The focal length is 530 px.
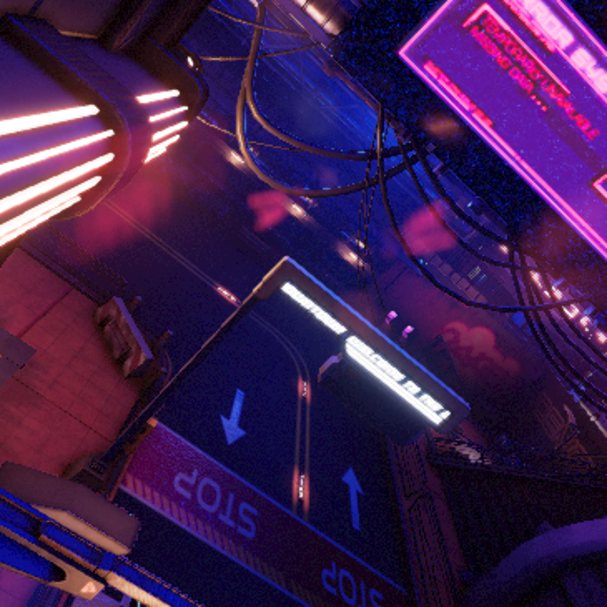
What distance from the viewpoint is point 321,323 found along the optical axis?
11056 mm

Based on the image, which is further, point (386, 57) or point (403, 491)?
point (403, 491)

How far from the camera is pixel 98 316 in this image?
17.3 m

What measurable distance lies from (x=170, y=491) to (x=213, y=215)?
61.7 ft

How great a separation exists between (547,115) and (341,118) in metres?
22.2

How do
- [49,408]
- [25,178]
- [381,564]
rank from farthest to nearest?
[381,564] > [49,408] > [25,178]

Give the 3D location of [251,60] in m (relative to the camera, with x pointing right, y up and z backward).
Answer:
(-1.07, 5.06, -10.46)

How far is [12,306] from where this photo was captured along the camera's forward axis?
15398 millimetres

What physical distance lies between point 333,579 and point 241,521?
3458 millimetres

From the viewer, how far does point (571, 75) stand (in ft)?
29.2

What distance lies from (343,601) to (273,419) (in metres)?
6.27

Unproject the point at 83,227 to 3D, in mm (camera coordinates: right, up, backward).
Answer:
(-8481, 3125, -21062)

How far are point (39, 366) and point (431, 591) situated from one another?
14.9 meters

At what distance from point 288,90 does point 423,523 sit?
23.7 meters

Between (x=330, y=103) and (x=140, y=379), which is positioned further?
(x=330, y=103)

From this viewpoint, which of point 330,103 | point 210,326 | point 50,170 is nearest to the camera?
point 50,170

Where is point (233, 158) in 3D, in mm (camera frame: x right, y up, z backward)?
(-4364, 9259, -32840)

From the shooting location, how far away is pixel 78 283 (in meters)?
18.1

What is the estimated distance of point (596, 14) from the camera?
323 inches

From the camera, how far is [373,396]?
1173cm

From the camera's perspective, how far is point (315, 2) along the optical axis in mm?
9766

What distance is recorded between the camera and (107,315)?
56.5ft

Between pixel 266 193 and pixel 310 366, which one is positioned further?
pixel 266 193
